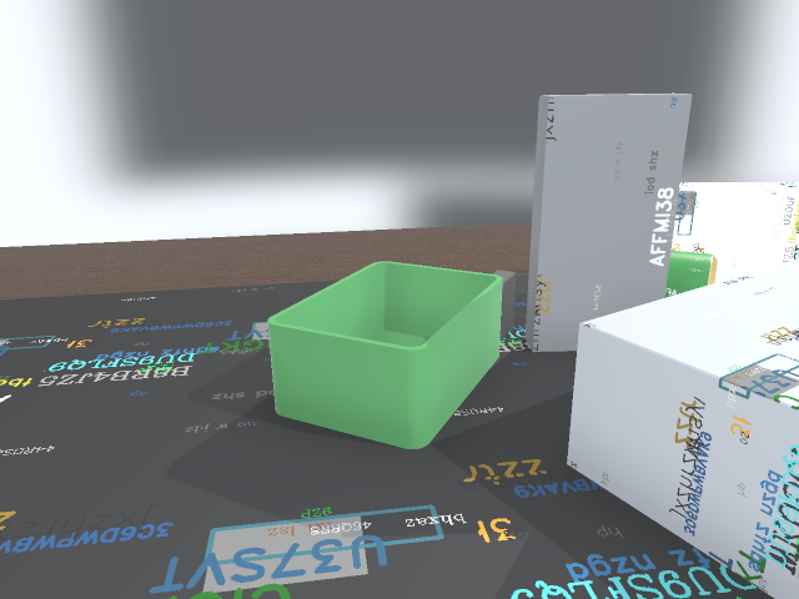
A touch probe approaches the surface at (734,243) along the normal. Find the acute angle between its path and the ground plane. about 0°
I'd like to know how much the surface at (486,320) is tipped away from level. about 90°
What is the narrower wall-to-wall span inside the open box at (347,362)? about 4 inches
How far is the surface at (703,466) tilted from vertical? about 0°
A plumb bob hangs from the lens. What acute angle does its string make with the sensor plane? about 19°
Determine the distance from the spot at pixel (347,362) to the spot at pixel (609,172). about 9 inches
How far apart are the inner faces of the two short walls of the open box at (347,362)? about 6 inches
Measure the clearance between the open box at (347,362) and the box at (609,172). about 1 inch
